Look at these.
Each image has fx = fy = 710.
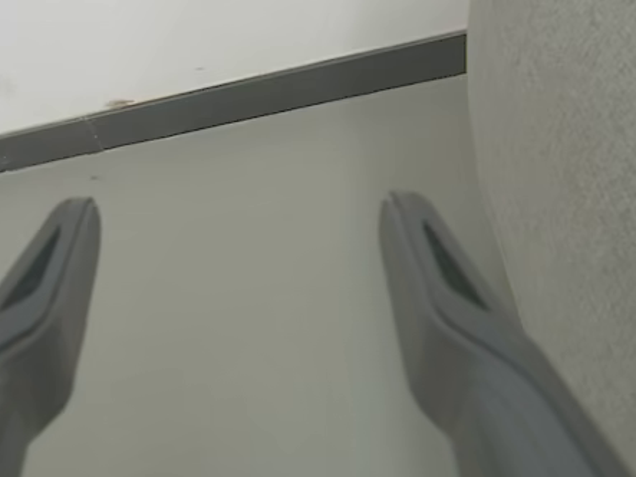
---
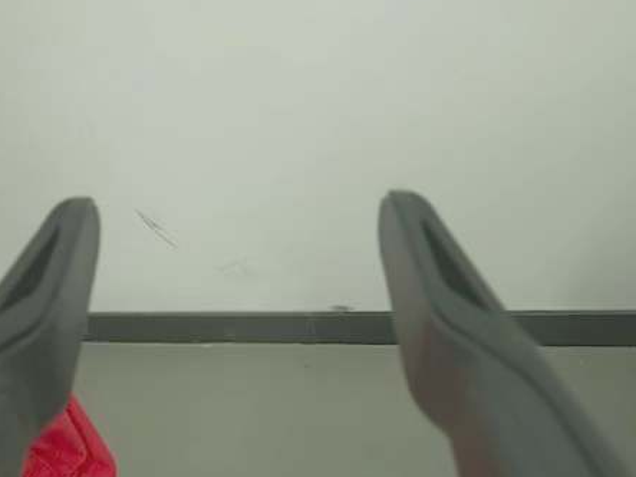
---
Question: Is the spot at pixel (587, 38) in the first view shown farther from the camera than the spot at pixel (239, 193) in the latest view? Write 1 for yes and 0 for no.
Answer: 0

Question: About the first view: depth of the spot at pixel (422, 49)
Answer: 64.0cm

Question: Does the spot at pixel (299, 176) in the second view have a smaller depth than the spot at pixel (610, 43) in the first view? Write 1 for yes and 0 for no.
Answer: 0

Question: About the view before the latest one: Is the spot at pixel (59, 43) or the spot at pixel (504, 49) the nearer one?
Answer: the spot at pixel (504, 49)

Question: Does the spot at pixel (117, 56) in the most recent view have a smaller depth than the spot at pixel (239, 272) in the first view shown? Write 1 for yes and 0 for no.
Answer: 0

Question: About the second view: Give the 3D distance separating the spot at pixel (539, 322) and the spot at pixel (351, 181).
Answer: 24.0cm

